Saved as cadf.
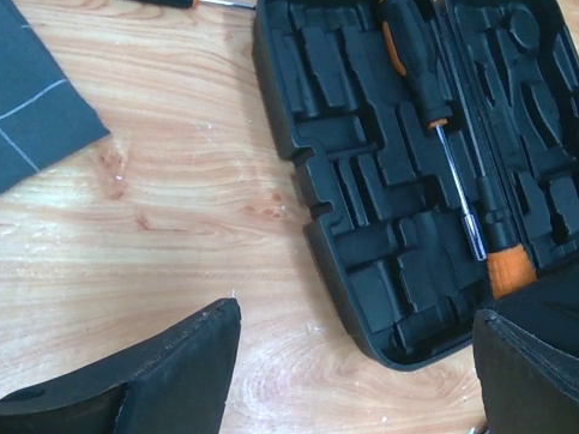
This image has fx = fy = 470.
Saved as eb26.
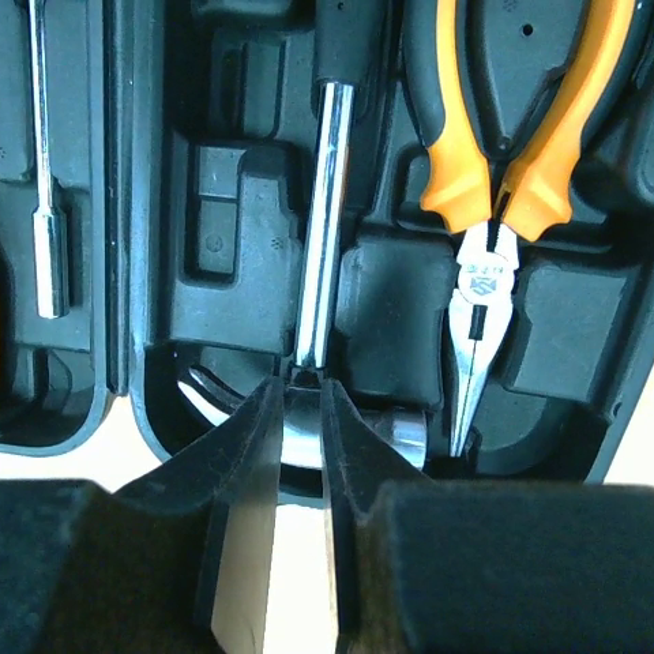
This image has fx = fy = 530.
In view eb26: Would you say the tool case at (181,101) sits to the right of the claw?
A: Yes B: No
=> B: No
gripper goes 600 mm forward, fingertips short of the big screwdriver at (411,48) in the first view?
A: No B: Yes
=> A: No
